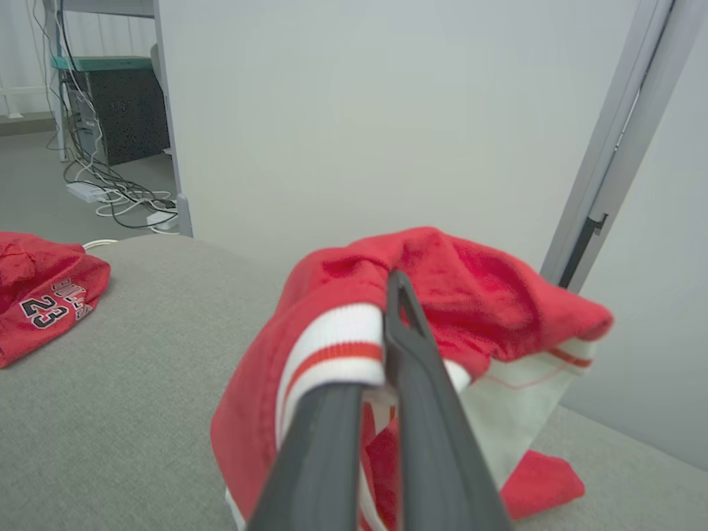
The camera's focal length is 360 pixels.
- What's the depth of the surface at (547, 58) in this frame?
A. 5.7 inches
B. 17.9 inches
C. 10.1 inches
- B
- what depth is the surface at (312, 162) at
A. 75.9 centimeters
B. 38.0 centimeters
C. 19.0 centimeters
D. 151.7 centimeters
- A
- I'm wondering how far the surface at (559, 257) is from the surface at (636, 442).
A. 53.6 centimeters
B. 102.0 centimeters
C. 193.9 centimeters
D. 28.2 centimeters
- D
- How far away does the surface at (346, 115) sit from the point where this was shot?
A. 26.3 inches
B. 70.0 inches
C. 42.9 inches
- A
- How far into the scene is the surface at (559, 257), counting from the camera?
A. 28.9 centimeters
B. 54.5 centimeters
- B
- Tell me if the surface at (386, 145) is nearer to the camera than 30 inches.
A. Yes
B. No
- A
